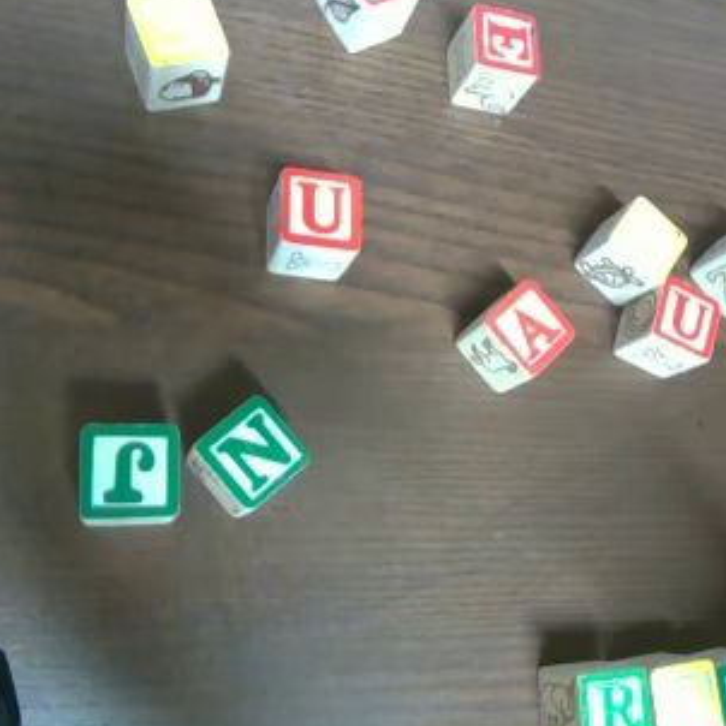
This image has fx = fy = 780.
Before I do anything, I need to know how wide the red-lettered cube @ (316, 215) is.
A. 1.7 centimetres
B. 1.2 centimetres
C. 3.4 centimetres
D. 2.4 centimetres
C
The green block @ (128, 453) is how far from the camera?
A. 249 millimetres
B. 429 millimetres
A
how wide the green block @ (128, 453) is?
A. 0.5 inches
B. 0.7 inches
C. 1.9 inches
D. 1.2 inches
D
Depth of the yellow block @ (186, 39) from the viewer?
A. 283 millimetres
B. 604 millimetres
A
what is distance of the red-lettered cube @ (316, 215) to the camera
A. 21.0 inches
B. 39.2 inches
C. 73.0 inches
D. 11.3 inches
D
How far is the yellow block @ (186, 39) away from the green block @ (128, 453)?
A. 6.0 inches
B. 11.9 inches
A
